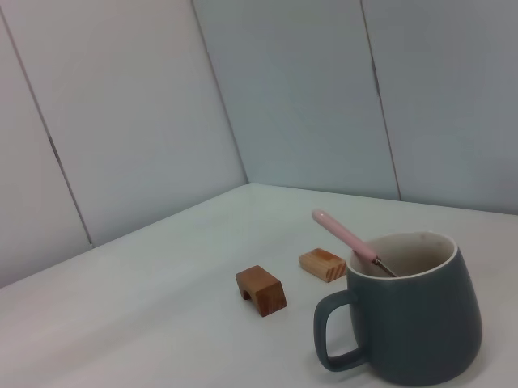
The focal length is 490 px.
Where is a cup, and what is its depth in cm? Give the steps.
Location: (416, 319)
Opposite edges: (316, 308), (478, 308)
Size in pixels = 478 - 316 = 162 px
Actual size ~ 11.5 cm
Distance = focal length * actual size / size in pixels = 490 * 11.5 / 162 = 34.8 cm
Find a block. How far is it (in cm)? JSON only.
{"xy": [261, 287], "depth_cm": 49.4}
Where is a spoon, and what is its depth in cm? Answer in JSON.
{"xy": [338, 230], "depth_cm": 38.6}
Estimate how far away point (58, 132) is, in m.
0.869
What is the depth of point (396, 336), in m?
0.337
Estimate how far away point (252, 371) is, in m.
0.418
